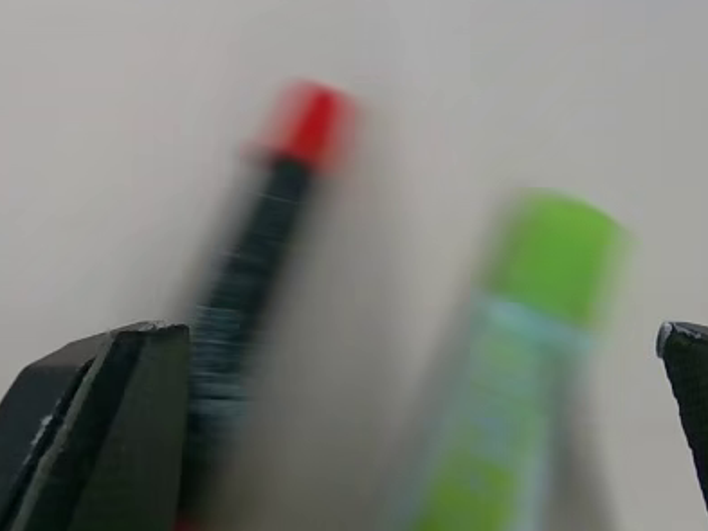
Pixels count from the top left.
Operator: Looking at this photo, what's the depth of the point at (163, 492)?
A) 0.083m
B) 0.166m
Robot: A
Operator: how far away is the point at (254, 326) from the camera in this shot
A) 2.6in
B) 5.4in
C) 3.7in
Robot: B
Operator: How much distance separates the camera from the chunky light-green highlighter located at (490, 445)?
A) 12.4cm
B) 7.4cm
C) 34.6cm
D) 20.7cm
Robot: A
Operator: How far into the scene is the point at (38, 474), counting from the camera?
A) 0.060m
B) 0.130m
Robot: A
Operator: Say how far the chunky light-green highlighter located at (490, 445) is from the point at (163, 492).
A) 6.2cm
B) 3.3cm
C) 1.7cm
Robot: A
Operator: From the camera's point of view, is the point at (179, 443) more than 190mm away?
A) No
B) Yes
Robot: A
